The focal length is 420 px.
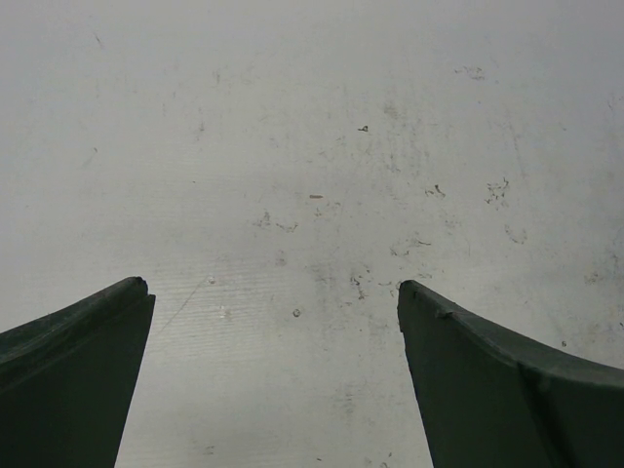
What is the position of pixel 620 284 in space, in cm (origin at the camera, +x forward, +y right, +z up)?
(44.3, 31.3, -5.1)

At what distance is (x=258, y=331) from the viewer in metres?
0.351

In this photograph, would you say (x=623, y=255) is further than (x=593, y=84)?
No

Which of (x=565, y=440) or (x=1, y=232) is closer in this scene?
(x=565, y=440)

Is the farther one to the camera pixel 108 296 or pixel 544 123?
pixel 544 123

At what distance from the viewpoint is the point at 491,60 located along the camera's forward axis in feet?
1.623

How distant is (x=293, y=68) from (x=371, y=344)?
11.10 inches

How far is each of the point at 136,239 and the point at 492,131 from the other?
37.9cm

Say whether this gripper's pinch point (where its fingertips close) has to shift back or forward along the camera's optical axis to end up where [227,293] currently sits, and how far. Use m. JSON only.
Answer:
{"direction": "forward", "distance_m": 0.205}

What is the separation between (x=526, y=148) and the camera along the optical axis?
46.8 cm

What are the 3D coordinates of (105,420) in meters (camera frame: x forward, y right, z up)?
(0.112, -0.057, -0.052)

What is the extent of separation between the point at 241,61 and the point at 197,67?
0.146 ft

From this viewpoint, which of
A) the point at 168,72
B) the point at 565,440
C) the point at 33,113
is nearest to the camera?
the point at 565,440

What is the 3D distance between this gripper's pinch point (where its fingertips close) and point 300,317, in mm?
220

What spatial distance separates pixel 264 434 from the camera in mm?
329

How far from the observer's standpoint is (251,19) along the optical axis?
1.444ft

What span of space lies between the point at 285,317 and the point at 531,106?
0.367 m

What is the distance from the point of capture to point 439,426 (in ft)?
0.359

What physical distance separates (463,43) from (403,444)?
0.429m

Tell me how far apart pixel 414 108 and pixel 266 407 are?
328 millimetres

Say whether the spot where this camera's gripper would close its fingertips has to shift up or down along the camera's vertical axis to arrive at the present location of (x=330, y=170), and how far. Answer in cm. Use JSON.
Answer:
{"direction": "up", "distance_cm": 8.0}

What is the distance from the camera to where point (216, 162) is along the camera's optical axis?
385 millimetres

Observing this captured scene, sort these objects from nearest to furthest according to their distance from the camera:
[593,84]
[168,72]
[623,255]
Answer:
[168,72], [623,255], [593,84]

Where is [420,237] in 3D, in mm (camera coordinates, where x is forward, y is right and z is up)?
(409, 103, -3)

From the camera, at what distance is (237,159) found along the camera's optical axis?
391mm

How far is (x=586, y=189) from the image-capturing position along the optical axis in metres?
0.470

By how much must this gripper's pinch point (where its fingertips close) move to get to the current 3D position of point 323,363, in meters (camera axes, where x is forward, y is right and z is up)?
(0.206, 0.023, -0.090)
